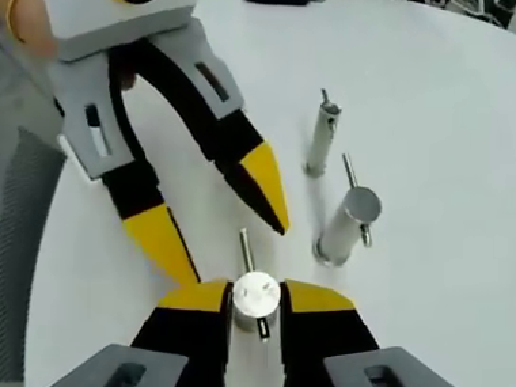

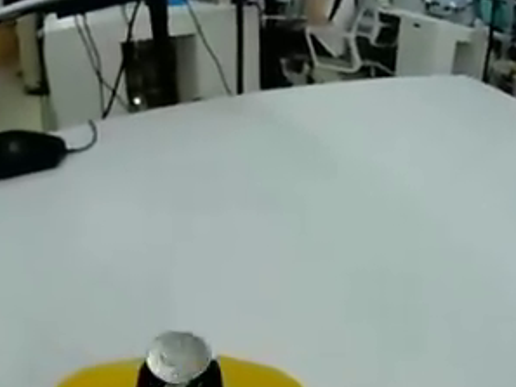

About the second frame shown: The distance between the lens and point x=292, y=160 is 0.350 m.
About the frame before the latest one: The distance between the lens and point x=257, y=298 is 0.112 m.
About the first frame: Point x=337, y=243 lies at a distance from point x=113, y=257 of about 0.145 m.
